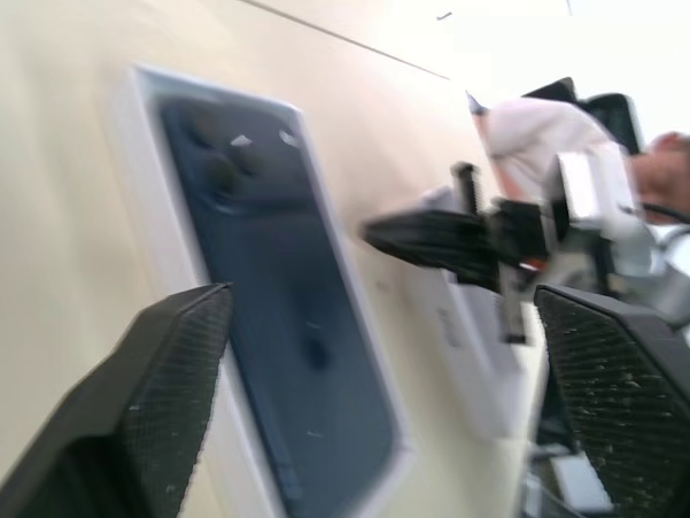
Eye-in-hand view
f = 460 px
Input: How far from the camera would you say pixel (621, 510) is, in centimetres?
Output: 7.2 cm.
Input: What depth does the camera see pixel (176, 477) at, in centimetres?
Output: 7.0 cm.
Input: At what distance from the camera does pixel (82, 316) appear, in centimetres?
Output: 12.9 cm.
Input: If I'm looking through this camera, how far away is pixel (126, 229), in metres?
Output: 0.148 m.
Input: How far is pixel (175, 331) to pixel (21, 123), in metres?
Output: 0.106 m.
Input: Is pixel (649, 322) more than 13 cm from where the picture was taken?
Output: No.
